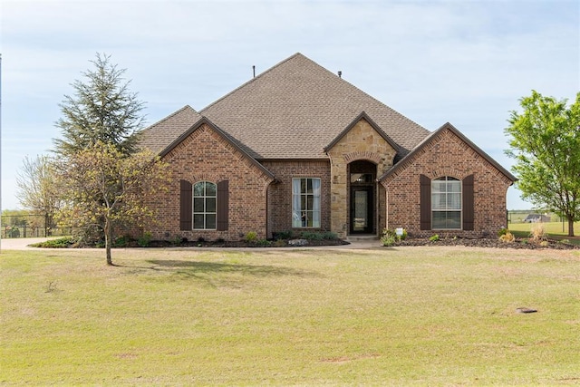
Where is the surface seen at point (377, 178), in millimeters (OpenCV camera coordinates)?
(3972, -700, 24438)

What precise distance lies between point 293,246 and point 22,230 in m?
21.6

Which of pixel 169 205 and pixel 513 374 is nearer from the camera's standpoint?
pixel 513 374

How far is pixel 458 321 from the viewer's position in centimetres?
1099

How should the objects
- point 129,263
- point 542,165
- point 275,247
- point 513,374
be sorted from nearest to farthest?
point 513,374 → point 129,263 → point 275,247 → point 542,165

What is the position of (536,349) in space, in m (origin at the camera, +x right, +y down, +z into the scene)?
(4.36, 2.75, 9.51)

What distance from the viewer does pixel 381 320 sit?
11039 millimetres

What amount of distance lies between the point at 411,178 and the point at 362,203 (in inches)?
156

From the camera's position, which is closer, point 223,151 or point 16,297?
point 16,297

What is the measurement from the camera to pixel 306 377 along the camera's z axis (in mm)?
8398

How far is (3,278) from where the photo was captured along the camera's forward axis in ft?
49.5

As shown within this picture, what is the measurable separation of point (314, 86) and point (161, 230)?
12.3 m

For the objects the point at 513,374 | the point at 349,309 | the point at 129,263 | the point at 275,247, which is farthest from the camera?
the point at 275,247

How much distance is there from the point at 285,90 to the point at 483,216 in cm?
1269

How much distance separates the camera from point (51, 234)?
32.7m

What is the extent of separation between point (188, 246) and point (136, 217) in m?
2.43

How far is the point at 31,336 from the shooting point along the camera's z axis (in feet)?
34.8

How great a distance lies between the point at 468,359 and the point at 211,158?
52.5 ft

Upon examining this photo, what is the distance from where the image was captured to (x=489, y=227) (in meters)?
23.6

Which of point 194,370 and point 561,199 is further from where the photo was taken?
point 561,199

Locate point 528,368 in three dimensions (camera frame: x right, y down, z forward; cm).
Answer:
(382, 280, 862)

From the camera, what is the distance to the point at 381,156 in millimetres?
24562

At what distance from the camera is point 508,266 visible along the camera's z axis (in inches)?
653
